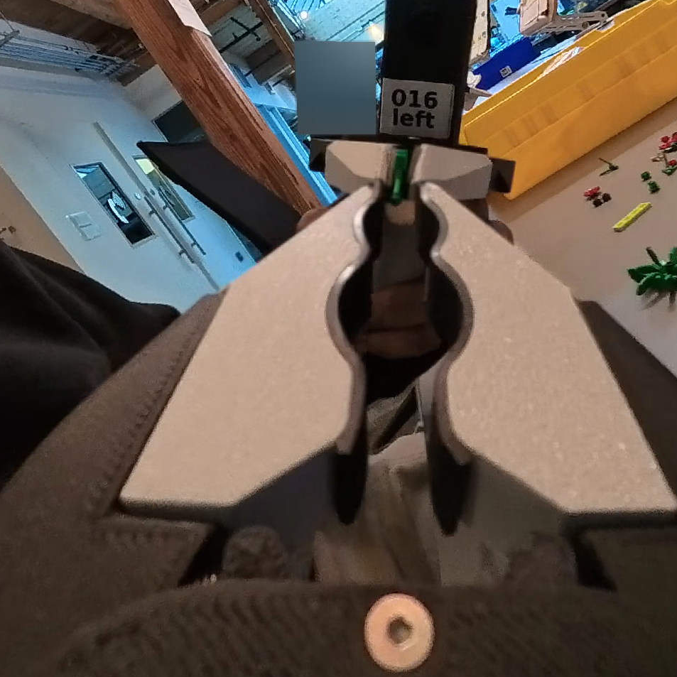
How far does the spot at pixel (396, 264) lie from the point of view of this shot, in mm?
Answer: Approximately 254mm.
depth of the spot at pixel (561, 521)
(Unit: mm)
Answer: Roughly 65mm from the viewpoint.
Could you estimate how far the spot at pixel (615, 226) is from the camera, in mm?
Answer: Approximately 374mm.
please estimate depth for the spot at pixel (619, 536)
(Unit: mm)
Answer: Estimated at 63mm.
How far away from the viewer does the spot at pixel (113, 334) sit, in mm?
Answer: Close to 399mm.
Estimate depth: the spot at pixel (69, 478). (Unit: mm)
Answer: It's about 74mm away.
